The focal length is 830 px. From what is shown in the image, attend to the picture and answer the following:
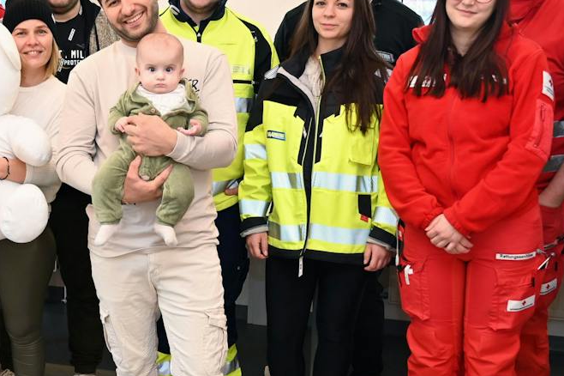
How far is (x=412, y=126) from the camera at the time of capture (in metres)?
2.49

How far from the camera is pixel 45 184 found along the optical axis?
2.65 m

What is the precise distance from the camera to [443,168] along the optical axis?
2.46 metres

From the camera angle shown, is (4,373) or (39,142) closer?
(39,142)

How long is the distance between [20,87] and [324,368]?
135 cm

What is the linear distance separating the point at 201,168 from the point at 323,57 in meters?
0.61

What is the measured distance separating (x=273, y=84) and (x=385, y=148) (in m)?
0.40

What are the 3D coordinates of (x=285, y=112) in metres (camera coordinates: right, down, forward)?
(0.01, -0.24, 2.64)

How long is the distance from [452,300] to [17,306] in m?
1.34

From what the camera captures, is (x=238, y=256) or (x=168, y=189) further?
(x=238, y=256)

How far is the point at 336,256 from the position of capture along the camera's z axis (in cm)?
268

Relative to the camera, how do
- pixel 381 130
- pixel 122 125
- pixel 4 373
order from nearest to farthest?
pixel 122 125 < pixel 381 130 < pixel 4 373

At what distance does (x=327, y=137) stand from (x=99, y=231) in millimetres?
787

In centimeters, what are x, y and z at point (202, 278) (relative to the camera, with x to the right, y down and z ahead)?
(-22, 25, 232)

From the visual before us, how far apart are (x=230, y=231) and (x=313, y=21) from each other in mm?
757

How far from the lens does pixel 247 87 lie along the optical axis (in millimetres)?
2831

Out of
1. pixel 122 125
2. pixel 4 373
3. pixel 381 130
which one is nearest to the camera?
pixel 122 125

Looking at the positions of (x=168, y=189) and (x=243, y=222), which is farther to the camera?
(x=243, y=222)

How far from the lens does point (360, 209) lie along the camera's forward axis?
2.67 m

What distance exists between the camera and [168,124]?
218 cm

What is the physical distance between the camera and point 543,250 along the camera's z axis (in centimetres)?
263

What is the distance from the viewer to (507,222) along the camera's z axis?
2.46 m

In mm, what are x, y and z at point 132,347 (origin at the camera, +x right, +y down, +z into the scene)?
(-431, 457, 2386)
